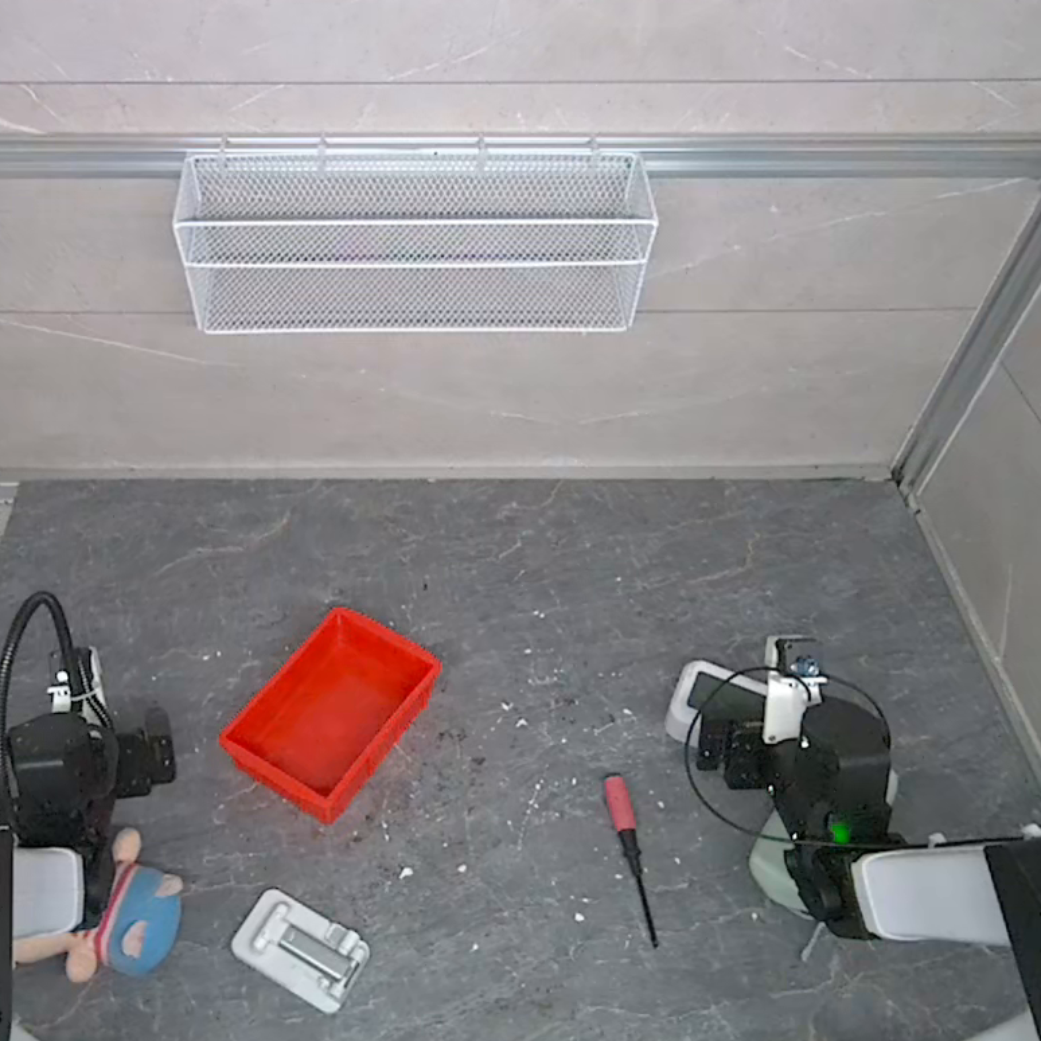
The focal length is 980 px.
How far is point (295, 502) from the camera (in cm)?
121.3
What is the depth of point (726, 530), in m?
1.191
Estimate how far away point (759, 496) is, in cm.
122.1
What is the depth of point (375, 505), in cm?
120.9
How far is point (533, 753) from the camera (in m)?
0.989
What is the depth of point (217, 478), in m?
1.245
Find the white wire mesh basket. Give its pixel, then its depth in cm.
(261, 238), 92.1 cm
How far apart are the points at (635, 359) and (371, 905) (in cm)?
67.3
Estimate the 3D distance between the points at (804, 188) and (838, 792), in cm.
61.2
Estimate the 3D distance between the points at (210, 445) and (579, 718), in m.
0.582
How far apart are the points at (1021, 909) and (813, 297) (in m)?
0.759
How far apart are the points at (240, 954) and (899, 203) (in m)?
0.969
